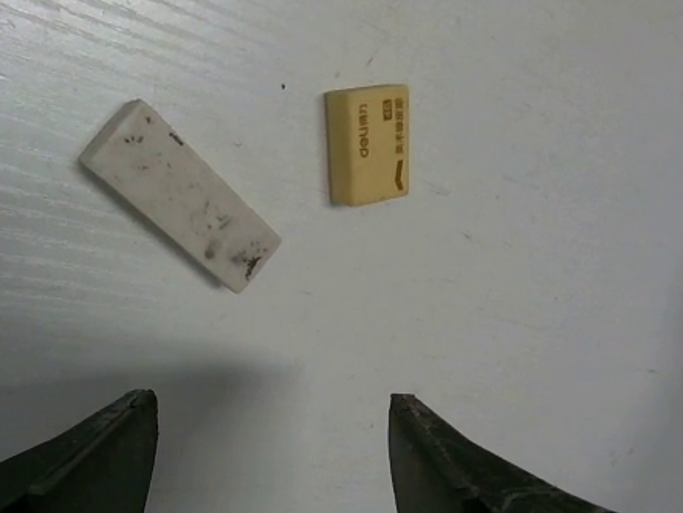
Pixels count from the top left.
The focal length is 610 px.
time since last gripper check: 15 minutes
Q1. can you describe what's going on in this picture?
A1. two erasers are lying on a pale surface, a smudged whitish one on the left and a yellowish one with printing to its right. the dark tips of a gripper poke in from the bottom, and they aren't holding anything.

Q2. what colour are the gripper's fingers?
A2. the gripper's fingers are black.

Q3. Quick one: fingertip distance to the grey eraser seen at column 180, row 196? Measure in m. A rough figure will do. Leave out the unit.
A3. 0.06

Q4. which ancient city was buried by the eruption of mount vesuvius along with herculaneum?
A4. pompeii was buried by that eruption in 79 ad.

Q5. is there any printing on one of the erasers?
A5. yes, one of them has text printed on it.

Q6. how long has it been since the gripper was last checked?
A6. 15 minutes

